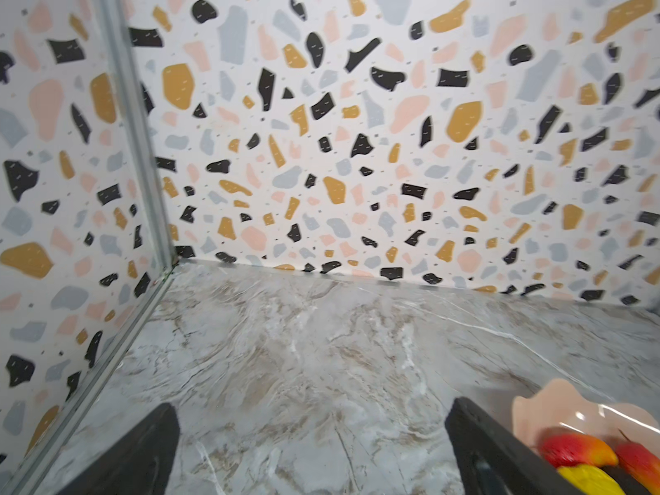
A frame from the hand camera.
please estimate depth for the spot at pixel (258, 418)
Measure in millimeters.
363
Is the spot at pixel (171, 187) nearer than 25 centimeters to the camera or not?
No
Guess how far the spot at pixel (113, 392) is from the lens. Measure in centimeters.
35.8
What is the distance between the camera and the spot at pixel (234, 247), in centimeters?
62.9
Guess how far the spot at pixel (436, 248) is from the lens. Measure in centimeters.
64.9
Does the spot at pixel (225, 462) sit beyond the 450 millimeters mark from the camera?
No
